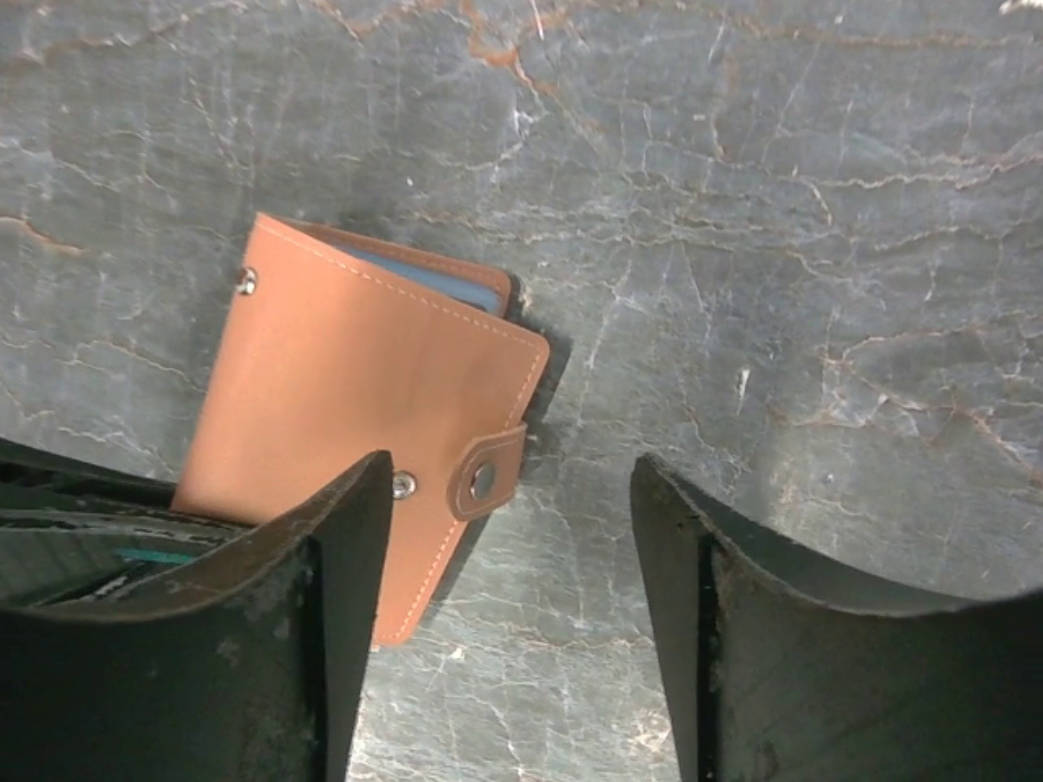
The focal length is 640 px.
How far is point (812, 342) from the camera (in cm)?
17.0
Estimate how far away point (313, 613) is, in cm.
8.9
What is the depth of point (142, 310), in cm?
22.7
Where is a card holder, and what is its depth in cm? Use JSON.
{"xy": [349, 359], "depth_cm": 15.2}
